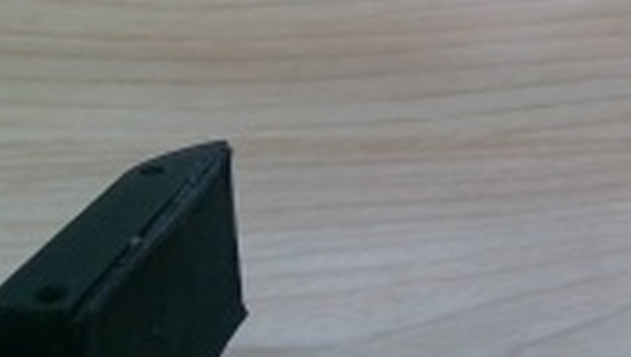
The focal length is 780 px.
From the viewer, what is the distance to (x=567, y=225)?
13.6 cm

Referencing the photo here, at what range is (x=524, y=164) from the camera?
0.142 meters

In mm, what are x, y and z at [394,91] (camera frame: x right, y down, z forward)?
(16, -17, 151)

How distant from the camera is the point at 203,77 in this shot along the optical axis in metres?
0.155

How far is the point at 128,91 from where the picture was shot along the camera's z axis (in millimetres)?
154

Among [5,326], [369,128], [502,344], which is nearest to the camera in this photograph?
[5,326]

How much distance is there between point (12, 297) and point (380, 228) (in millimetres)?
77

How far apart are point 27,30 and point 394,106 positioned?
0.073 meters

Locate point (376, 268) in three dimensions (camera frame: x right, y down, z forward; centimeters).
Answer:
(1.1, 1.5, 13.4)

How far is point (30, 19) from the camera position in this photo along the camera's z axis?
164 mm

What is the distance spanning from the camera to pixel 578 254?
5.23 inches

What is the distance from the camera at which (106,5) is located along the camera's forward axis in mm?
165

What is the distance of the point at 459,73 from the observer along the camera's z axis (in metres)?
0.153

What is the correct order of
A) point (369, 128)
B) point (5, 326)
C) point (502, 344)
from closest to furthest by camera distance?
point (5, 326) → point (502, 344) → point (369, 128)

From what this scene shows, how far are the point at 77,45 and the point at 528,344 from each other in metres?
0.102

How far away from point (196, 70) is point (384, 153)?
40 millimetres

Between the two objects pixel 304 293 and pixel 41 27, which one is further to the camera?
pixel 41 27

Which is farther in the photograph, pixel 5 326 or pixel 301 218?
pixel 301 218

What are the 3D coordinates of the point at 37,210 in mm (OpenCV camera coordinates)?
(-46, 5, 144)

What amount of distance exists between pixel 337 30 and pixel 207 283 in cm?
8.2

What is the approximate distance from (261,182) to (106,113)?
0.106 feet

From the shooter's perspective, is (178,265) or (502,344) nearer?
(178,265)

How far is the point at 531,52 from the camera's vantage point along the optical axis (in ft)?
0.507
